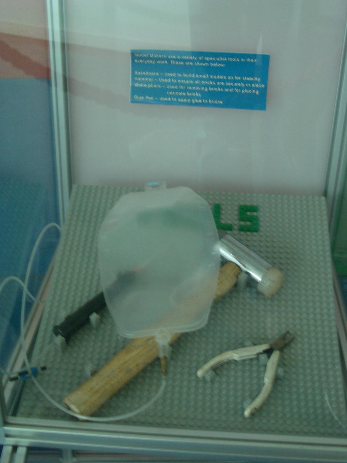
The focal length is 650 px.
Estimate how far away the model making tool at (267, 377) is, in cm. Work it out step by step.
Edges: (196, 374), (294, 336)
Real size across the line of sight ≈ 11.0 cm
Size in the image = √((294 − 196)² + (374 − 336)²) = 105 px
Depth = focal length × real size ÷ size in the image = 650 × 11.0 ÷ 105 = 68.1 cm
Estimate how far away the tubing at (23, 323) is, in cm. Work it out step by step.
Edges: (35, 242), (152, 404)
Real size across the line of sight ≈ 22.0 cm
Size in the image = √((152 − 35)² + (404 − 242)²) = 200 px
Depth = focal length × real size ÷ size in the image = 650 × 22.0 ÷ 200 = 71.5 cm
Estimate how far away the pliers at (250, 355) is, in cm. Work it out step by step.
Edges: (197, 375), (293, 335)
Real size across the line of sight ≈ 11.0 cm
Size in the image = √((293 − 197)² + (375 − 335)²) = 104 px
Depth = focal length × real size ÷ size in the image = 650 × 11.0 ÷ 104 = 68.8 cm
